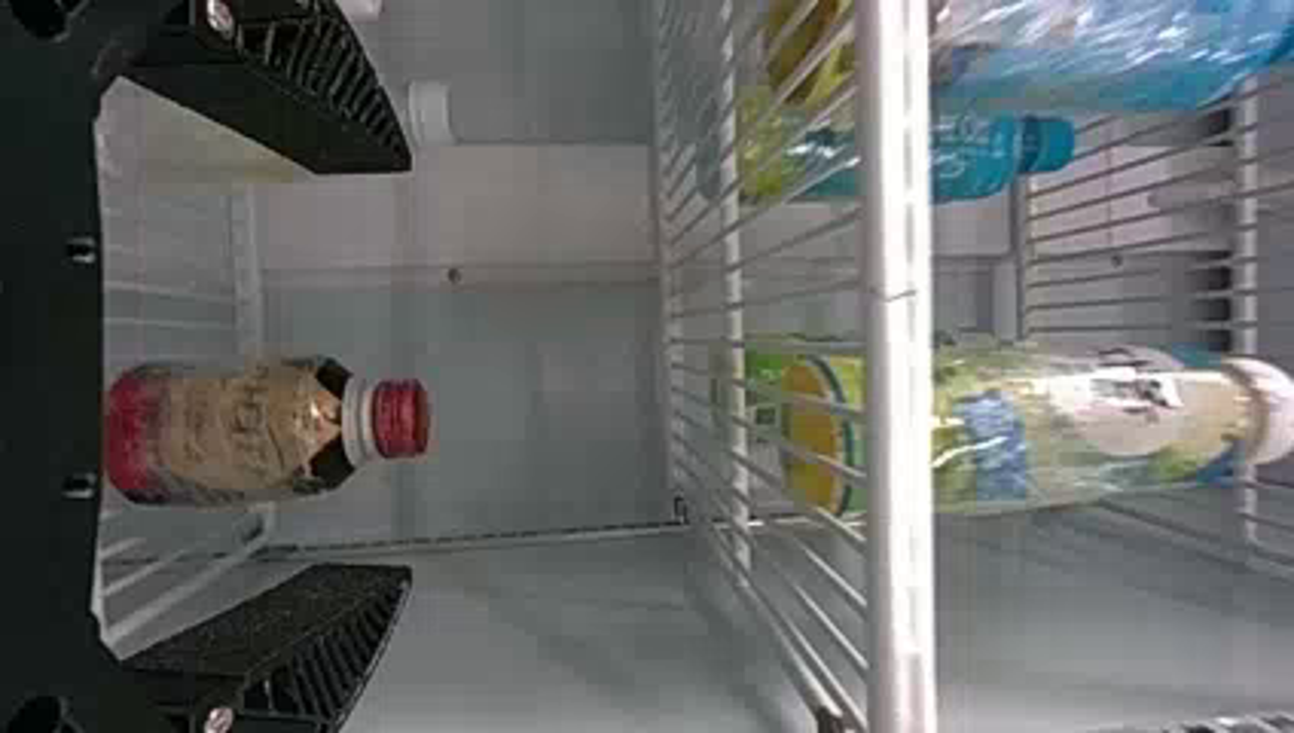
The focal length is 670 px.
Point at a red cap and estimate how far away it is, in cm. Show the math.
Location: (401, 404)
Endpoints: (401, 383), (401, 456)
Size in the image = 456 - 383 = 73 px
True size ≈ 3.4 cm
Depth = focal length · true size / size in the image = 670 · 3.4 / 73 = 31.2 cm
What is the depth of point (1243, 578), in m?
0.337
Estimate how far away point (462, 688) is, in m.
0.260
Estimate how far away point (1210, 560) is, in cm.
36.5
